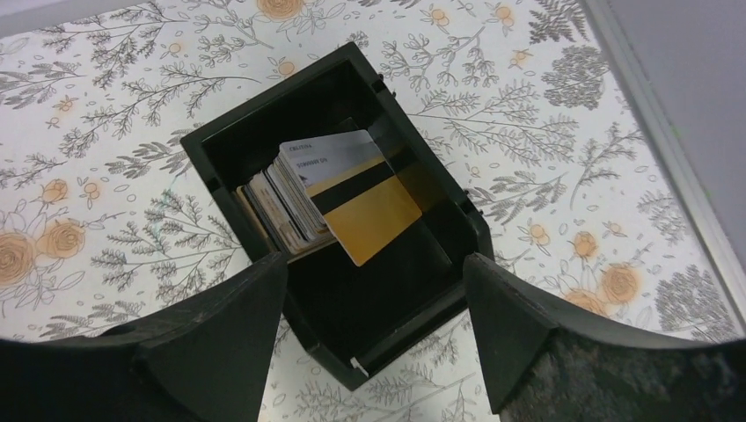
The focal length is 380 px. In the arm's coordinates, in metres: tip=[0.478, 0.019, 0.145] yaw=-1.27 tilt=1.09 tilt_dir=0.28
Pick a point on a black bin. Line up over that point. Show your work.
Black bin: at (363, 309)
Spot straight below the gripper: (368, 279)
Offset right in the image ≈ -0.004 m
Offset up in the image ≈ -0.022 m
Image right, in the arm's axes = (cos(yaw), sin(yaw)) = (cos(-1.27), sin(-1.27)) = (0.296, -0.955)
Image up, in the arm's axes = (-sin(yaw), cos(yaw)) = (0.955, 0.296)
Move = offset right × image right + offset up × image up = -0.004 × (0.296, -0.955) + (-0.022) × (0.955, 0.296) = (-0.022, -0.003) m
New position = tip + move = (0.478, 0.019) + (-0.022, -0.003) = (0.456, 0.016) m
Length of the move = √((-0.022)² + (-0.003)²) = 0.022 m
Lined up before moving (within 0.02 m)? 0.022 ≥ 0.02, so no
